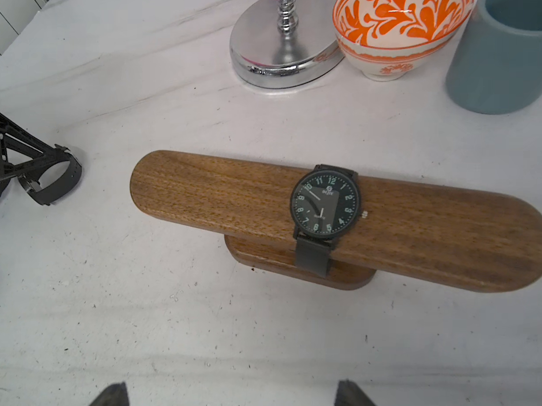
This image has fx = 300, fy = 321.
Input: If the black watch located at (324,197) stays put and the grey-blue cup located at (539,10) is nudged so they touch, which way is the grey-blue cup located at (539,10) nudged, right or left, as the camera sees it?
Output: Left
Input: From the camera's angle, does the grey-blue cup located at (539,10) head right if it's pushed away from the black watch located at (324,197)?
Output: Yes
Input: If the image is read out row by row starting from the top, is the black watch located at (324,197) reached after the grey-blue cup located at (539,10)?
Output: Yes
